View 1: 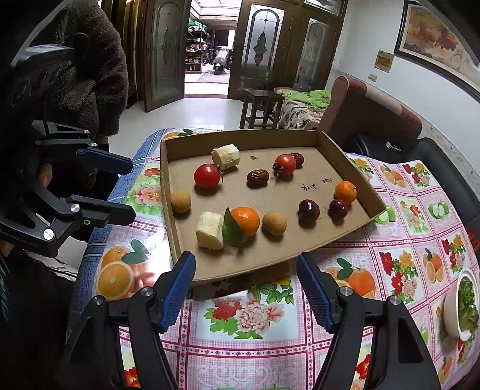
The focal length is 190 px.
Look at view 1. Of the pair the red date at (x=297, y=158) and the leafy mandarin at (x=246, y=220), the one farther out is the red date.
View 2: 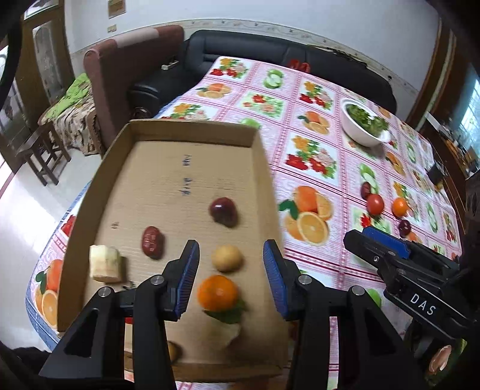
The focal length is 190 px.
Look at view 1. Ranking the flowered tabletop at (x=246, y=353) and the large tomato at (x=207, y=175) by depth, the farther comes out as the large tomato.
